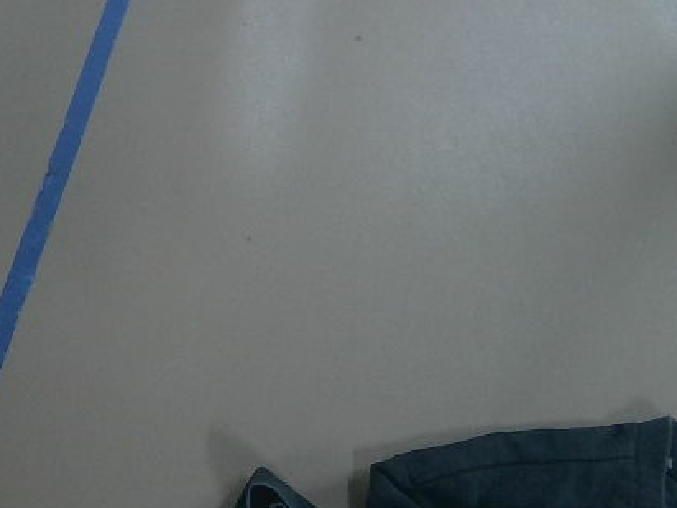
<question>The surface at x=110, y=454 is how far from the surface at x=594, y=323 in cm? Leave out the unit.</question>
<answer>24.5</answer>
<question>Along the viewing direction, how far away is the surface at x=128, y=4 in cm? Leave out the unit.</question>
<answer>36.3</answer>
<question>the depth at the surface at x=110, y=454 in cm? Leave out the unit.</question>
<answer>30.9</answer>
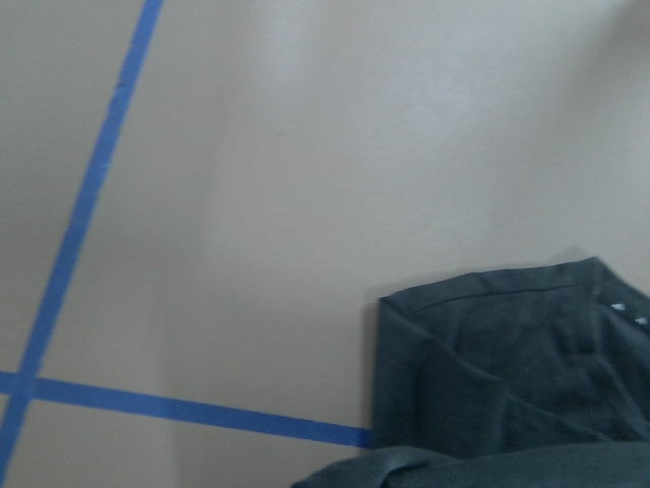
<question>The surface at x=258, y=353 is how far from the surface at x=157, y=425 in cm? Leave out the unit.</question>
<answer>6.0</answer>
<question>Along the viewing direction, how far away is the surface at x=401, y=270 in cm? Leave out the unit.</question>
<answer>28.6</answer>
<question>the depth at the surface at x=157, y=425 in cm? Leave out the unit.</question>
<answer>23.5</answer>
